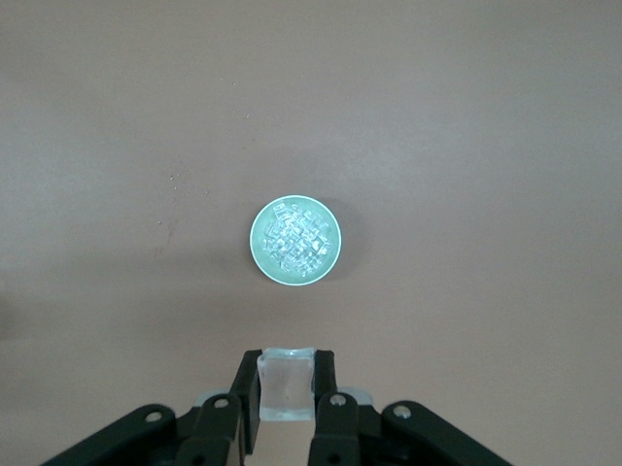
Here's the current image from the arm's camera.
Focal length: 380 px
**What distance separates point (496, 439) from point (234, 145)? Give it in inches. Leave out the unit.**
26.0

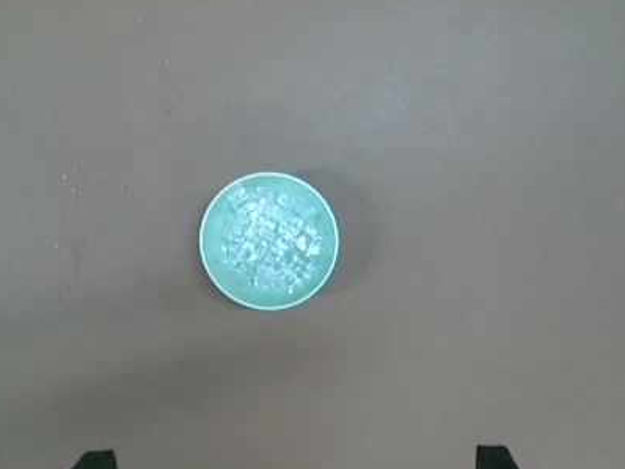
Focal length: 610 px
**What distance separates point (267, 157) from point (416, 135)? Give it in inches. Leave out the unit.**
6.2

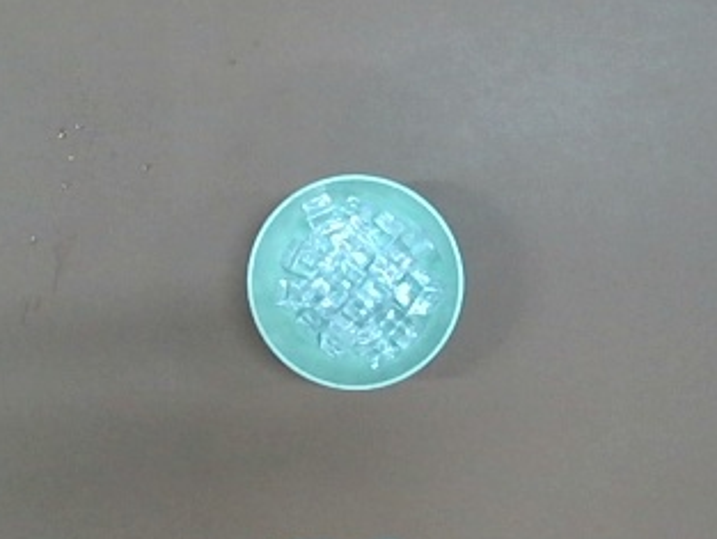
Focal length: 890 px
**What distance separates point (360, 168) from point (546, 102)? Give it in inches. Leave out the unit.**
5.2

